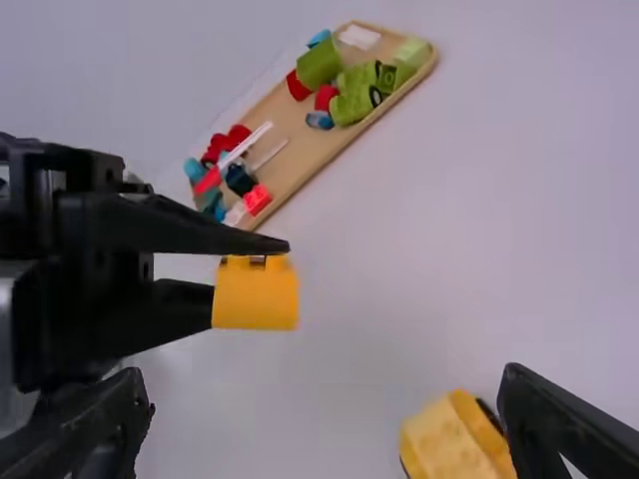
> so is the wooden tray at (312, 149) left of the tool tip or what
yep
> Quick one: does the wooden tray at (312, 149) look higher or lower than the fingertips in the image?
higher
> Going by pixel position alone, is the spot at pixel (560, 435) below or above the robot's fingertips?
below
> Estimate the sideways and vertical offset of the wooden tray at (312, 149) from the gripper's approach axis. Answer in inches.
left by 0.6, then down by 1.5
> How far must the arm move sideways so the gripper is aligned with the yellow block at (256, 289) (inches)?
left by 1.0
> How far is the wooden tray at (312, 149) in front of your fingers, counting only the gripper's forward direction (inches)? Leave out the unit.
17.5
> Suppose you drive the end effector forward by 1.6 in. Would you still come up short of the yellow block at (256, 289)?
yep
